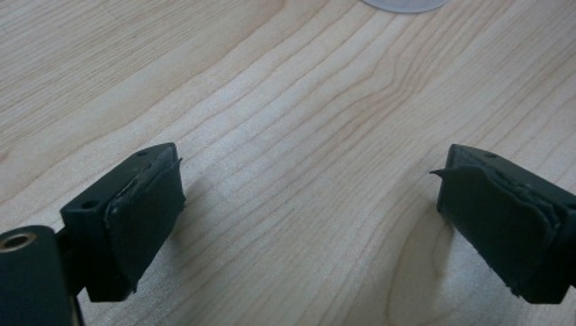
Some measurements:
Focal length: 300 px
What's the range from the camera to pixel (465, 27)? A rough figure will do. Roughly 5 in.
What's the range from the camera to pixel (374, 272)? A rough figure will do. Roughly 4 in.
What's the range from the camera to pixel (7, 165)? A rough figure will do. Roughly 4 in.
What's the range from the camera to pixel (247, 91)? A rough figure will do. Roughly 5 in.
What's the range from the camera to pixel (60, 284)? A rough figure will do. Roughly 2 in.
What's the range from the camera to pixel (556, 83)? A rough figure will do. Roughly 5 in.
